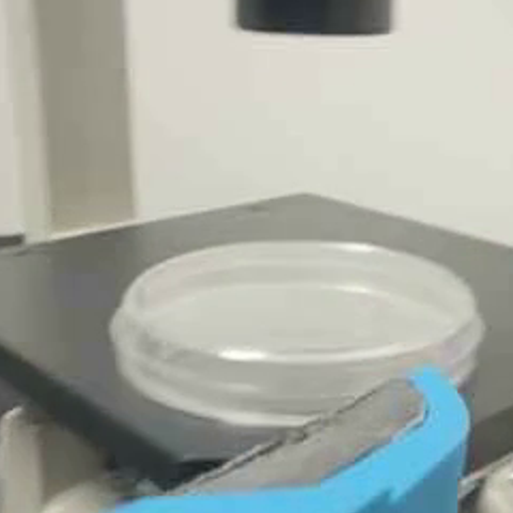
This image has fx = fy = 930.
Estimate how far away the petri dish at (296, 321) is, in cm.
22.2
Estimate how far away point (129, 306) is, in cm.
22.2
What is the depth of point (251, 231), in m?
0.34
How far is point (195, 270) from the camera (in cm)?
24.9
